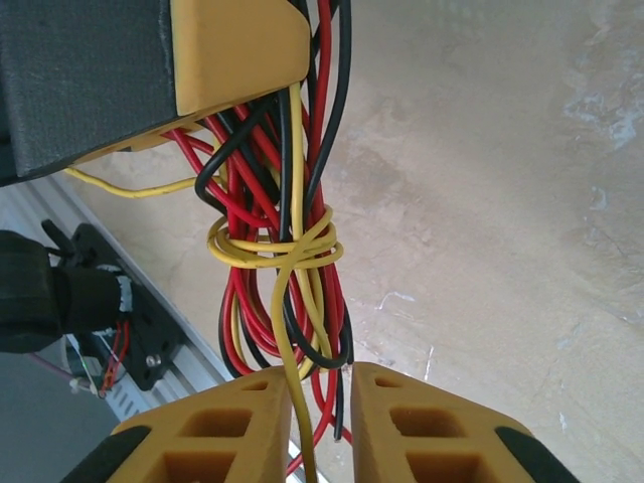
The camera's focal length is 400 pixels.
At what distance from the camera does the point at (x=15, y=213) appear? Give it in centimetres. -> 52.1 cm
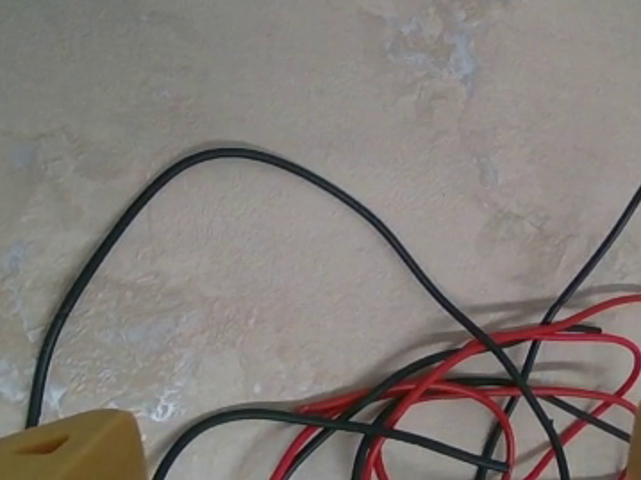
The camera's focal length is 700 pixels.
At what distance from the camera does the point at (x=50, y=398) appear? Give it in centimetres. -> 20.7 cm
